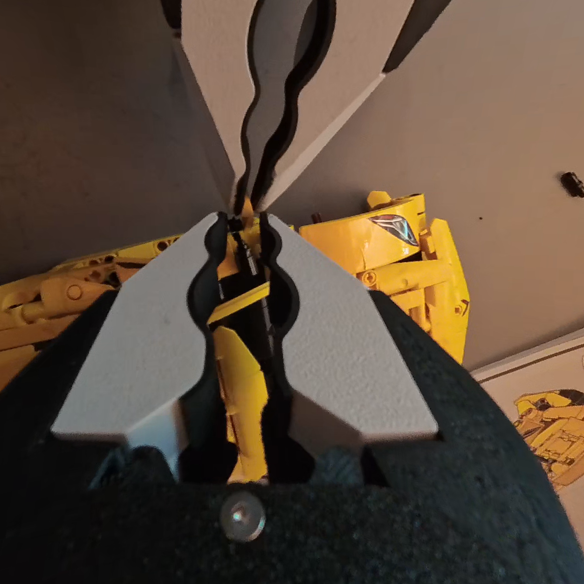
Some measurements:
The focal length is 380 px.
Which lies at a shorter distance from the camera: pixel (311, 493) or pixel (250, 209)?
Pixel (311, 493)

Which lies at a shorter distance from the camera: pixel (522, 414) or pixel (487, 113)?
Pixel (487, 113)

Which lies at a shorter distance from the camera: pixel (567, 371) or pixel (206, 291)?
Pixel (206, 291)

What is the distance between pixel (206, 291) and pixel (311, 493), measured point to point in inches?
Approximately 2.3 in

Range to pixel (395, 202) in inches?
Approximately 6.9 in

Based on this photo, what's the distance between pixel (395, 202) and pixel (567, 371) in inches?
Approximately 6.6 in

